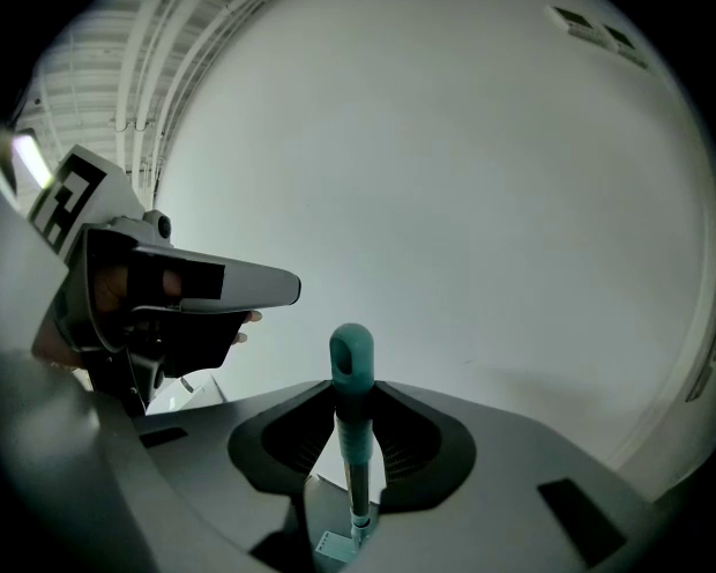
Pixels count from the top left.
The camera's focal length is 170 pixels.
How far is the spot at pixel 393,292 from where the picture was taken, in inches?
9.3 in
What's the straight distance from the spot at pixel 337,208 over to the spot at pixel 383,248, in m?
0.094 m
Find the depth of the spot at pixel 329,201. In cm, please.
25.0 cm
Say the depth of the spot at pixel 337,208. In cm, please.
24.6 cm
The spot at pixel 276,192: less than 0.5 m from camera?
yes
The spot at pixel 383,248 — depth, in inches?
9.0 in
